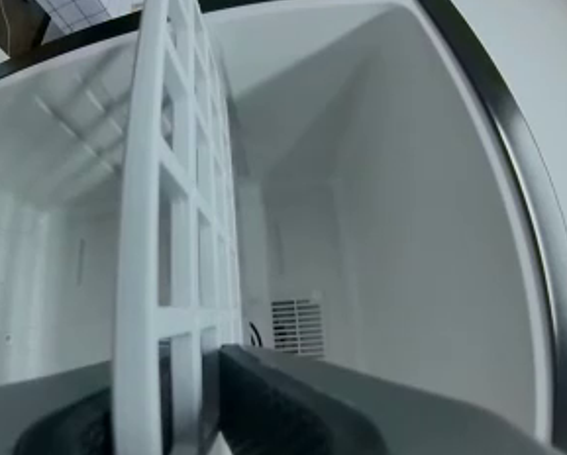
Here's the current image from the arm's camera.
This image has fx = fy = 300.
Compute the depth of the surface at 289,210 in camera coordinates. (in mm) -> 265 millimeters.
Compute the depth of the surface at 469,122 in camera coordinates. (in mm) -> 123 millimeters.
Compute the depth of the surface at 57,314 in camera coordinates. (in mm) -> 237 millimeters.
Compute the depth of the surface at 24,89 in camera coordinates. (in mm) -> 114 millimeters.
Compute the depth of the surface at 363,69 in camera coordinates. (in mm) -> 165 millimeters.
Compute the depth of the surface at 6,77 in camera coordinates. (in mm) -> 108 millimeters.
